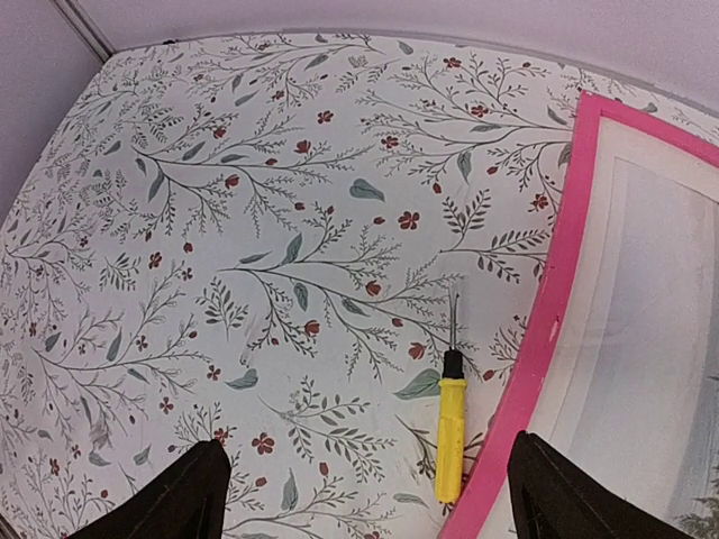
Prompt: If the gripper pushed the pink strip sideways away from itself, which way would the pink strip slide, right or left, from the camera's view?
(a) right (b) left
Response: (a) right

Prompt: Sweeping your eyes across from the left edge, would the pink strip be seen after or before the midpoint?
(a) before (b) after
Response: (b) after

